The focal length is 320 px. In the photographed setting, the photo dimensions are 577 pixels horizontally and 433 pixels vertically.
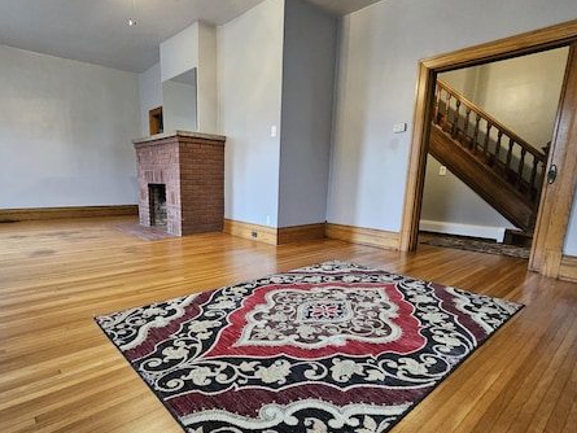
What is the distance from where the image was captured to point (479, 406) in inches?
47.9

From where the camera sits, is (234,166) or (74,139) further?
(74,139)

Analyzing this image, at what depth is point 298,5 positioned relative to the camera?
383 cm

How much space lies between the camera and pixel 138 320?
5.34 ft

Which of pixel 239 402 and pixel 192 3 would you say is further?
pixel 192 3

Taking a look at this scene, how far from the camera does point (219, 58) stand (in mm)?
4500

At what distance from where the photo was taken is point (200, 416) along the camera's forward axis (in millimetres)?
990

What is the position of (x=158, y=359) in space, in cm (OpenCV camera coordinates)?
(-58, 63, 129)

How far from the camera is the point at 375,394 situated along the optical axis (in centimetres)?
121

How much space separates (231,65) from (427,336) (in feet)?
13.1

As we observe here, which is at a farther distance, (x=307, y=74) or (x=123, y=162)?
(x=123, y=162)

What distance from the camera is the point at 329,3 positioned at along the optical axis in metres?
3.96

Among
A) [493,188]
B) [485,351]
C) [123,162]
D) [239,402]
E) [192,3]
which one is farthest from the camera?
[123,162]

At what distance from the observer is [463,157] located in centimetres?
538

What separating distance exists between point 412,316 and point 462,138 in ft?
14.6

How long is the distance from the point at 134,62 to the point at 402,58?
457cm

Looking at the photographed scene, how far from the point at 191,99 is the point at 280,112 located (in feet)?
8.85

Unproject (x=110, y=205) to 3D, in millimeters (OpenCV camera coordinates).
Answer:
(-3639, -215, 6113)

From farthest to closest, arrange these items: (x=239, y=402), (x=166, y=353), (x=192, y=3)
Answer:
(x=192, y=3)
(x=166, y=353)
(x=239, y=402)

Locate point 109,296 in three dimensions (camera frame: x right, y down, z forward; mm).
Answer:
(-1204, 536, 1957)

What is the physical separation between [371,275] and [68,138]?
5781mm

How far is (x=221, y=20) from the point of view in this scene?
14.1 ft

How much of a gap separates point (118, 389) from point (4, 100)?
19.8 feet
